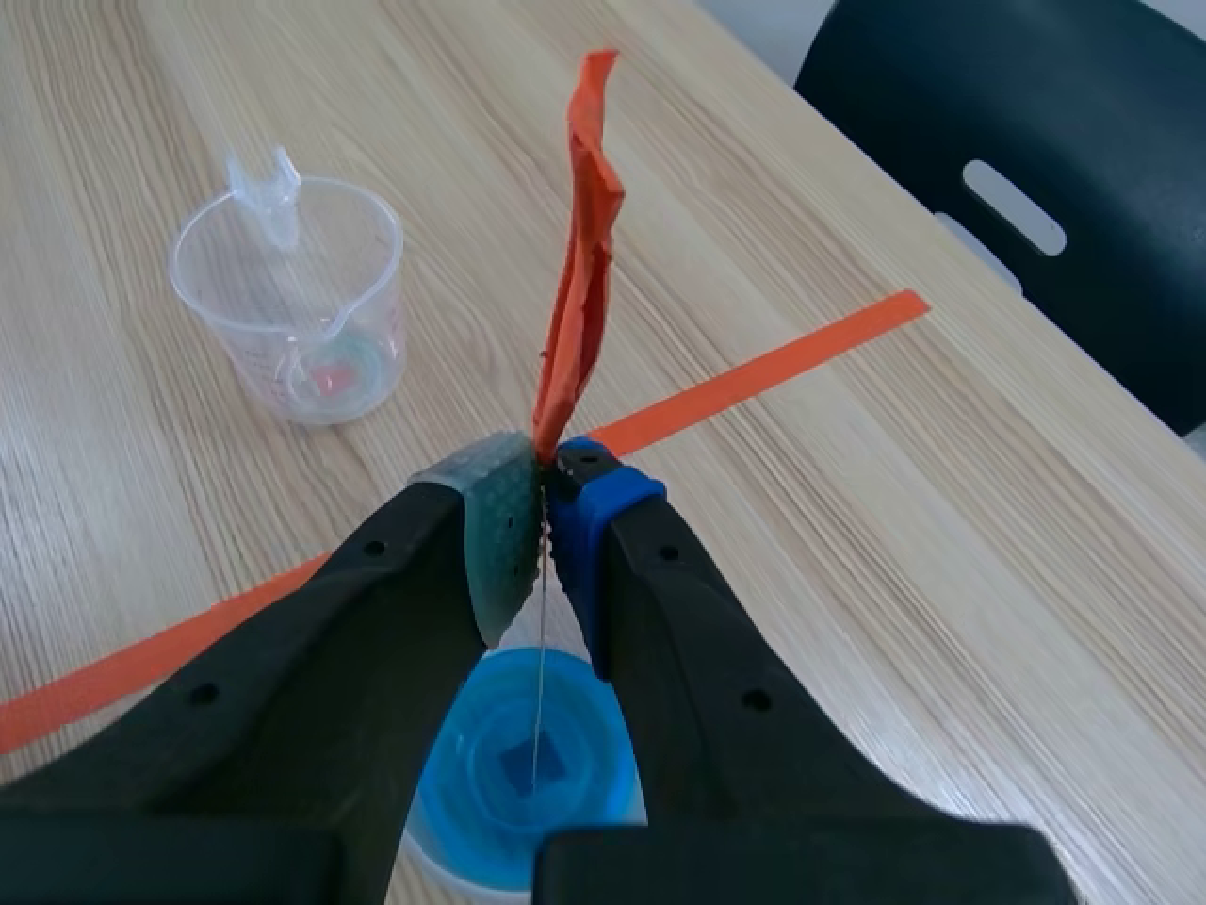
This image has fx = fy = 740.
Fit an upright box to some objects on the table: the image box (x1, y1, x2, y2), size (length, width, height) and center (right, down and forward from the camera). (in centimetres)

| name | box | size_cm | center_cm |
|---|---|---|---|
| clear plastic cup | [170, 149, 405, 424] | [9.4, 9.3, 8.9] | [-13.5, -6.3, 34.2] |

